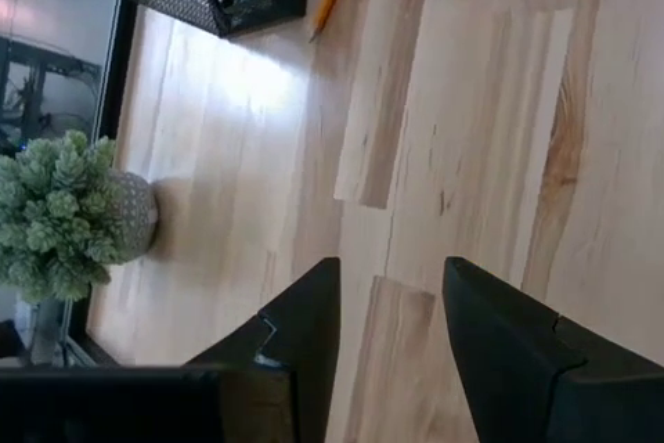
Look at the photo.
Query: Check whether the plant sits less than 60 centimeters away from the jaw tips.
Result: Yep
